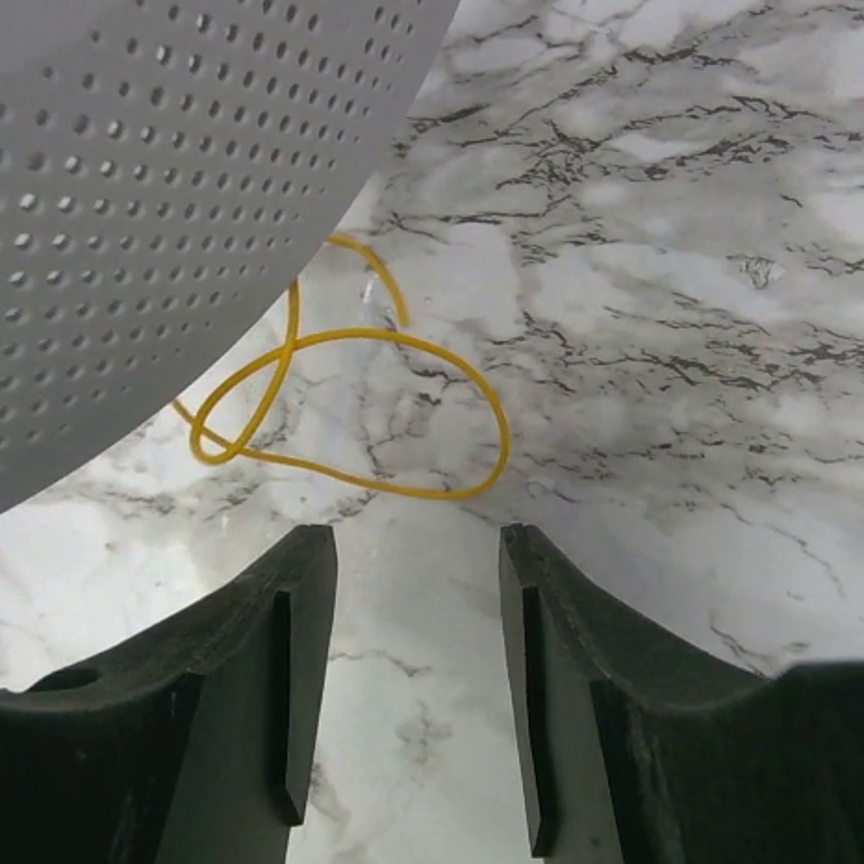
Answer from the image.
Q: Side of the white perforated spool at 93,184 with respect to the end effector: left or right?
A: left
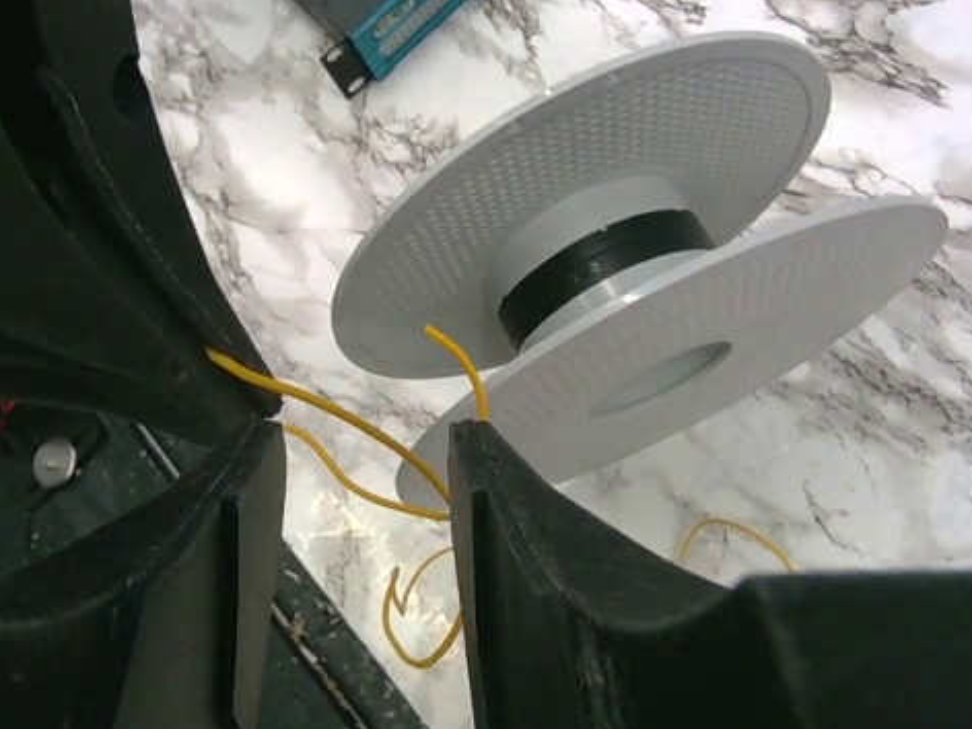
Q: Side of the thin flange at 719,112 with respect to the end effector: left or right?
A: right
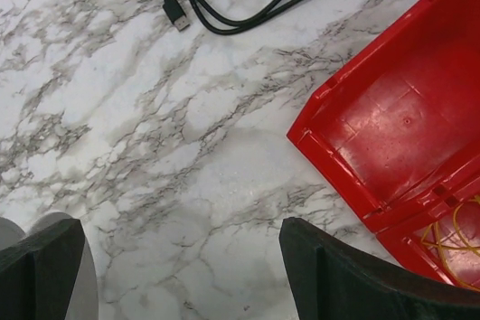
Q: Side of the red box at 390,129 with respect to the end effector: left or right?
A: right
